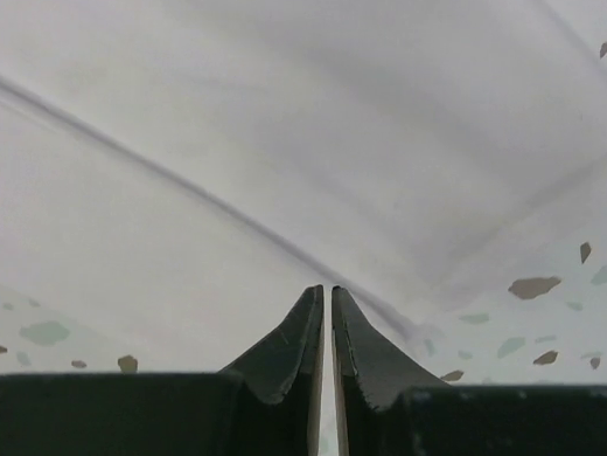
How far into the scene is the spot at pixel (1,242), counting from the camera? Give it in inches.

It's about 8.7 inches away.

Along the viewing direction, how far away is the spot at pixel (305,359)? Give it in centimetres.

That's 8.7 centimetres.

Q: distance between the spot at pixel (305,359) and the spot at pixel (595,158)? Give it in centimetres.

Approximately 15.2 centimetres.

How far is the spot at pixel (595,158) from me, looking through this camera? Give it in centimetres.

It's roughly 17.3 centimetres from the lens.

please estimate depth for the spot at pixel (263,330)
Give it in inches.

9.2 inches, roughly.

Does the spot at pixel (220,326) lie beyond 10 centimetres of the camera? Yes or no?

yes

